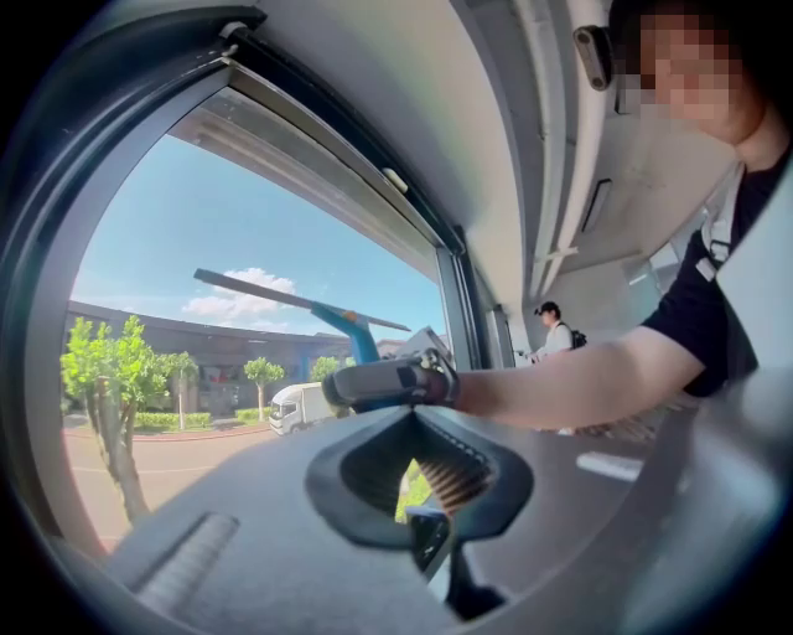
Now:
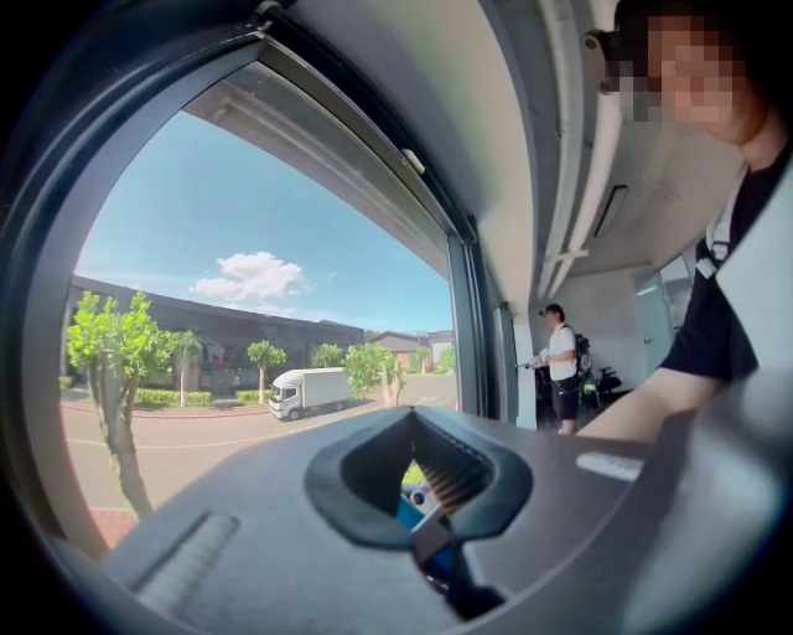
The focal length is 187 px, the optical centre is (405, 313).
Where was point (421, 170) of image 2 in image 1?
[404, 188]
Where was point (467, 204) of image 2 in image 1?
[454, 215]
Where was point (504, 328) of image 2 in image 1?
[500, 329]
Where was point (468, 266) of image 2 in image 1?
[458, 275]
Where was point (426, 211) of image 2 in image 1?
[413, 226]
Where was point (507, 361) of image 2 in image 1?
[504, 361]
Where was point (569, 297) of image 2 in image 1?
[561, 293]
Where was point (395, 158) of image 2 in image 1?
[377, 178]
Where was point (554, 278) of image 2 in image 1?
[545, 277]
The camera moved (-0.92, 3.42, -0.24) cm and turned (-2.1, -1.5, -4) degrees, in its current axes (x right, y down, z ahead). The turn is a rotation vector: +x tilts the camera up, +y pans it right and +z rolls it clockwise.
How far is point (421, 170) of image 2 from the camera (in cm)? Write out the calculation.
Match in image 1: (404, 188)
Lens distortion: too large to triangulate
Estimated depth ≈ 35.8 cm
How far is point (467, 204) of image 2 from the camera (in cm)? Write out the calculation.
Match in image 1: (454, 215)
Lens distortion: too large to triangulate
Estimated depth ≈ 64.5 cm
